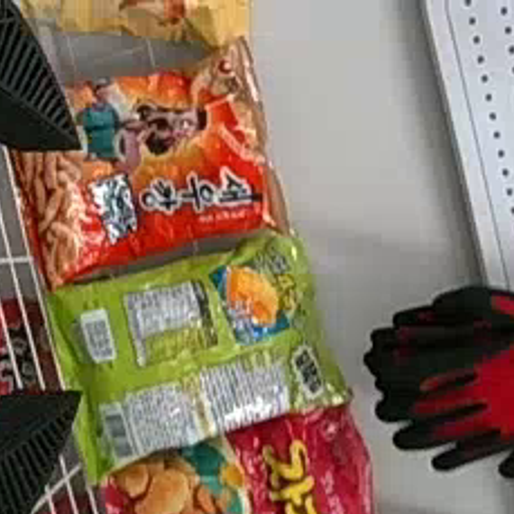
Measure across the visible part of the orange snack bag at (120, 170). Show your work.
Physical size ≈ 19.7 cm
Edges: (24, 195), (265, 133)
Size in pixels = √((265 - 24)² + (195 - 133)²) = 249 px
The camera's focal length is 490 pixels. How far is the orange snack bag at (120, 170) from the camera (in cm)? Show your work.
Distance from the camera = focal length · physical size / size in pixels = 490 · 19.7 / 249 = 38.8 cm
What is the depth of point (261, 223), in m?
0.41
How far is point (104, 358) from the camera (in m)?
0.37
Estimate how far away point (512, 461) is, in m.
0.36
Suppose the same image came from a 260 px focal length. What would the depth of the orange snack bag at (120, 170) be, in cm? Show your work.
Distance from the camera = focal length · physical size / size in pixels = 260 · 19.7 / 249 = 20.6 cm
